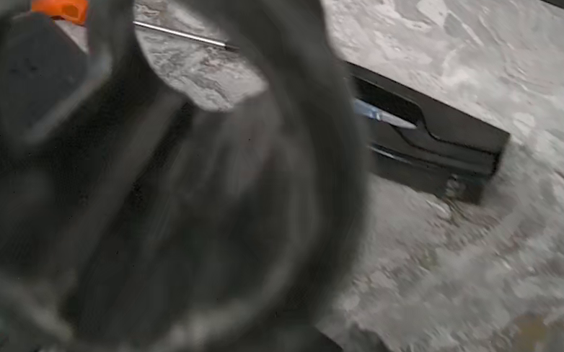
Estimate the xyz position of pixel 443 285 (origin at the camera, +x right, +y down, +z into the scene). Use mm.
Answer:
(74, 45, 254)

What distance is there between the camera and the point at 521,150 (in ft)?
0.96

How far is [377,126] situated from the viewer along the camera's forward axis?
27.8 cm

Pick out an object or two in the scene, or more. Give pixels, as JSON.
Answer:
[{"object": "blurred ring clip", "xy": [115, 144]}]

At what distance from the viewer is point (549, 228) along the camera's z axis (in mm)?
266

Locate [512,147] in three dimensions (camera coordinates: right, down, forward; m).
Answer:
(0.127, -0.019, 0.295)

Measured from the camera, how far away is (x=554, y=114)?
30.5 centimetres

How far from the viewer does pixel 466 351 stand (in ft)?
0.78

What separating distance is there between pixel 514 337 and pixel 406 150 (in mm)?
89

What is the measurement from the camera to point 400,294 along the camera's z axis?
0.25 meters

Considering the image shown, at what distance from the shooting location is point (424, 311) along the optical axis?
0.25 m

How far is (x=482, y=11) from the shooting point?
36.2cm
